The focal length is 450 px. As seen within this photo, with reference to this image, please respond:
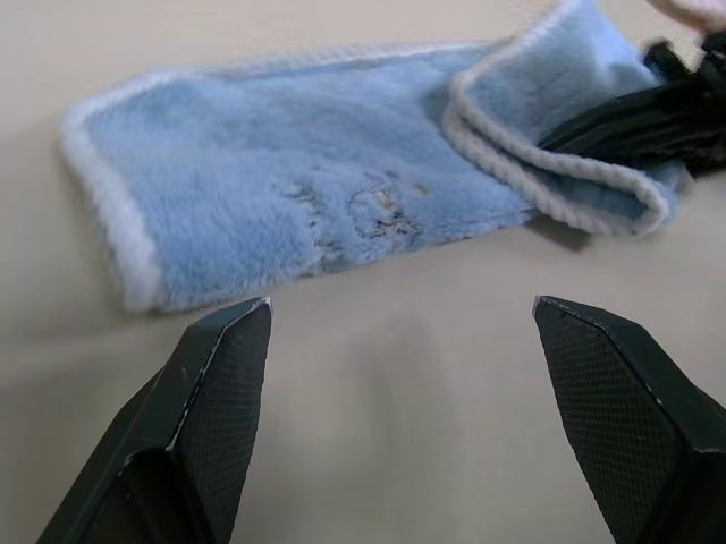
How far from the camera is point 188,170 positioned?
5.50 inches

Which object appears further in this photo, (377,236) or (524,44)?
(524,44)

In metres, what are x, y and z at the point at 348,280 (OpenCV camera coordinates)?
(-0.005, 0.002, 0.145)

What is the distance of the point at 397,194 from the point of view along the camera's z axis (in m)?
0.16

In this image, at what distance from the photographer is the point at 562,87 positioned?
0.21m

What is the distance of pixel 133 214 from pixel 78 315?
0.03m

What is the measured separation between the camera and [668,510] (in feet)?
0.20

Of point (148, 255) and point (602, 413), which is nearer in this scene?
point (602, 413)

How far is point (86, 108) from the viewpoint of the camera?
0.15 metres

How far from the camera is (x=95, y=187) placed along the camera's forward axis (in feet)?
0.42

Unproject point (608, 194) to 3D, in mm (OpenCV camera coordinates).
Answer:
(102, -33, 184)

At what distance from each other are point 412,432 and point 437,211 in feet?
0.27

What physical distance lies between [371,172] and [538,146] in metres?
0.09

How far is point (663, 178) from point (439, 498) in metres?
0.18

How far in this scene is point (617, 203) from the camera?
0.601 feet

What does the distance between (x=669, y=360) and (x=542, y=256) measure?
0.11 metres

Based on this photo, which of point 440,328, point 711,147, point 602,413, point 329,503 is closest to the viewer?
point 602,413

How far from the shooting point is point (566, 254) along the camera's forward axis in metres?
0.18

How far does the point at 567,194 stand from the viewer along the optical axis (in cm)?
18.9

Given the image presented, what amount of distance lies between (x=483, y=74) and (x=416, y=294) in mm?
124

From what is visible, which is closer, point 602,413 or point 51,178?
point 602,413

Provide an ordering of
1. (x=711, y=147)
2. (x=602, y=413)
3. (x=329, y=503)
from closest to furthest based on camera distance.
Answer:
(x=602, y=413), (x=329, y=503), (x=711, y=147)

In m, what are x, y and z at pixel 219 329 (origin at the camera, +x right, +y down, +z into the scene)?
(-0.024, 0.010, 0.077)
